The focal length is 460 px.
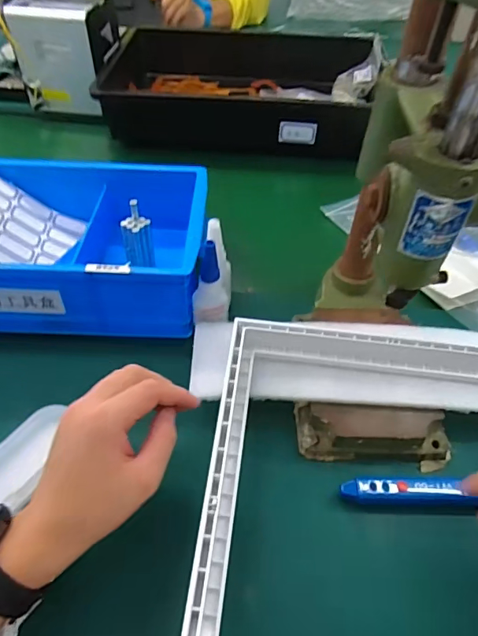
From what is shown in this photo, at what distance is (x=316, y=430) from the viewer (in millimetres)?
395

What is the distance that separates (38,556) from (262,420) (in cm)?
20.1

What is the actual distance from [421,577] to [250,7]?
112.4 cm

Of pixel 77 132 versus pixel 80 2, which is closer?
pixel 80 2

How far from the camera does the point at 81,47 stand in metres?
0.681

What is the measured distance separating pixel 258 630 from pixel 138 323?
0.274m

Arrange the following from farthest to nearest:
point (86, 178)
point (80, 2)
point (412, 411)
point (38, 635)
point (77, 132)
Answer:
point (77, 132)
point (80, 2)
point (86, 178)
point (412, 411)
point (38, 635)

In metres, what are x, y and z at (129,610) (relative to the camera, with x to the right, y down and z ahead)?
(-0.083, 0.222, 0.340)

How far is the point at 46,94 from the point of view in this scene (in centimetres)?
73.5

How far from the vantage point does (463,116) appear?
0.801ft

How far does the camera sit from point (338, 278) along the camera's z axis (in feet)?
1.546

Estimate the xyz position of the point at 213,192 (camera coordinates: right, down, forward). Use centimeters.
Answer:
(-4.2, -21.0, 78.8)

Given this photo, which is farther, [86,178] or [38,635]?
[86,178]

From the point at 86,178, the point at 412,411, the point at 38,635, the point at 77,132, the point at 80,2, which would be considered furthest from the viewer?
the point at 77,132

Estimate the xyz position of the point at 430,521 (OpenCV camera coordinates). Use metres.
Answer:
(0.150, 0.159, 0.357)

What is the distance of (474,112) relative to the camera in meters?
0.239

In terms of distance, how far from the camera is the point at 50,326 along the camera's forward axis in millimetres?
451

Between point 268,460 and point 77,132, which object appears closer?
point 268,460

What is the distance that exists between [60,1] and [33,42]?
74 millimetres

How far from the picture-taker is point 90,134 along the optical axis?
79.9 cm

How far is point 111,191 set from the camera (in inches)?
21.45

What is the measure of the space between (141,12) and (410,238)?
0.841 meters

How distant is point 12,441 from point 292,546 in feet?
0.816
